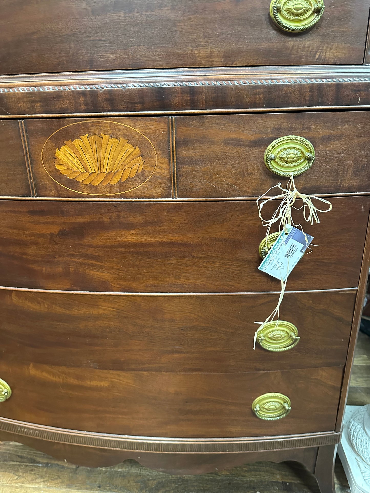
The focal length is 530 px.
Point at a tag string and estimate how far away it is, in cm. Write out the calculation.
Location: (282, 225)
Endpoints: (254, 347), (291, 173)
Span in the image = √((291 - 254)² + (347 - 173)²) = 178 px
Actual span ≈ 27.0 cm
Distance = focal length · actual span / span in the image = 530 · 27.0 / 178 = 80.4 cm
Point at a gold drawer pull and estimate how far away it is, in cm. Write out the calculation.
Location: (289, 155)
Endpoints: (264, 160), (314, 151)
Span in the image = √((314 - 264)² + (160 - 151)²) = 51 px
Actual span ≈ 7.4 cm
Distance = focal length · actual span / span in the image = 530 · 7.4 / 51 = 76.9 cm
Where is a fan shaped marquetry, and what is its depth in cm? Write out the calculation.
Location: (99, 159)
Endpoints: (55, 159), (143, 162)
Span in the image = √((143 - 55)² + (162 - 159)²) = 88 px
Actual span ≈ 13.1 cm
Distance = focal length · actual span / span in the image = 530 · 13.1 / 88 = 78.9 cm
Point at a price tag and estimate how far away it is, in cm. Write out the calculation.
Location: (285, 253)
Endpoints: (269, 274), (302, 231)
Span in the image = √((302 - 269)² + (274 - 231)²) = 54 px
Actual span ≈ 8.5 cm
Distance = focal length · actual span / span in the image = 530 · 8.5 / 54 = 83.4 cm
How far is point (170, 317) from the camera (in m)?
0.892
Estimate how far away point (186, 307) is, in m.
0.885
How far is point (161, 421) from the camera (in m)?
0.979
